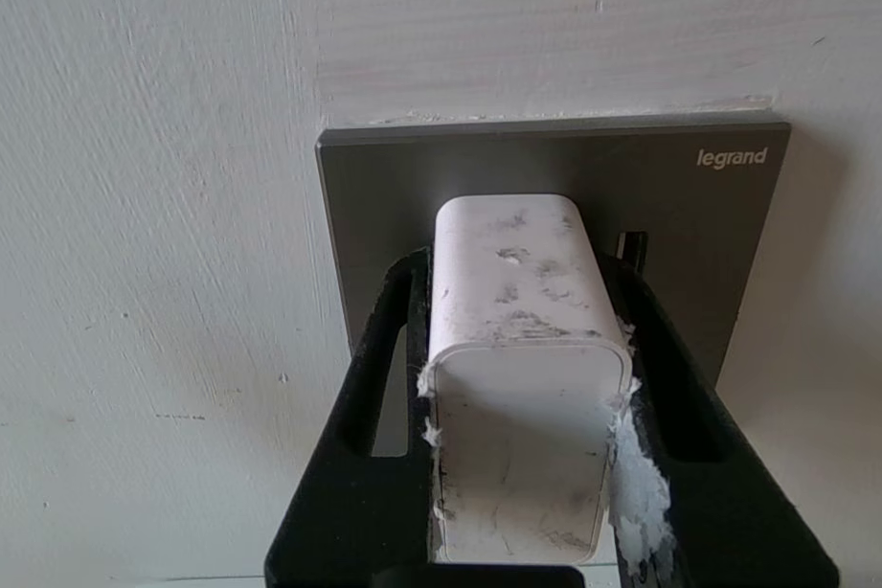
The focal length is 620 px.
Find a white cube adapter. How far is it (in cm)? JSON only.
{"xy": [527, 376], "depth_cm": 9.1}
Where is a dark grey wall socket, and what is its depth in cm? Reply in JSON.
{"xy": [667, 180], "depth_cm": 11.9}
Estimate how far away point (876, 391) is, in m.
0.171
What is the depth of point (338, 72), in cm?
11.6
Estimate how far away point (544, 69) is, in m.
0.116
